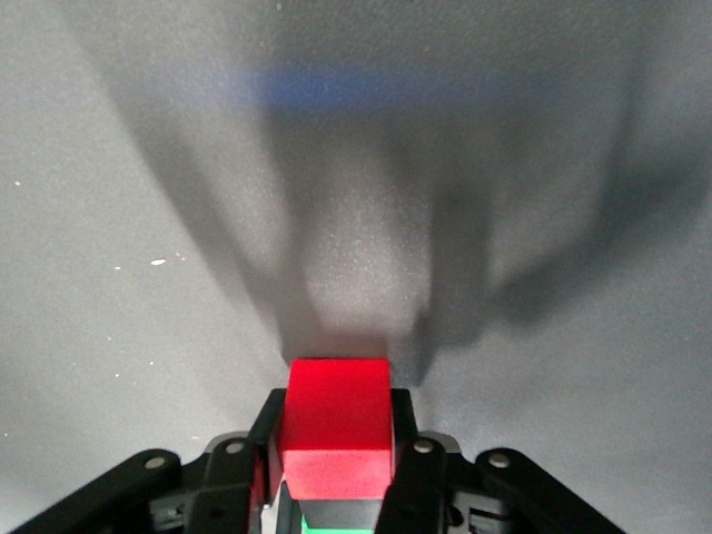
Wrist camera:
How far off is the surface at (x=95, y=433) from whoever took this picture?

~216 millimeters

Find which of the surface at (x=327, y=456) and the surface at (x=165, y=327) lies farther from the camera.

The surface at (x=165, y=327)

how about the surface at (x=646, y=79), is it farther than 200 millimeters from the camera
Return a boolean.

False

What's the straight distance from the surface at (x=619, y=389) over to the surface at (x=165, y=327)?

~162 millimeters

At what distance from the camera does the surface at (x=619, y=389) appear?

~151 millimeters

What's the camera depth reading for the surface at (x=675, y=115)?

~88 millimeters

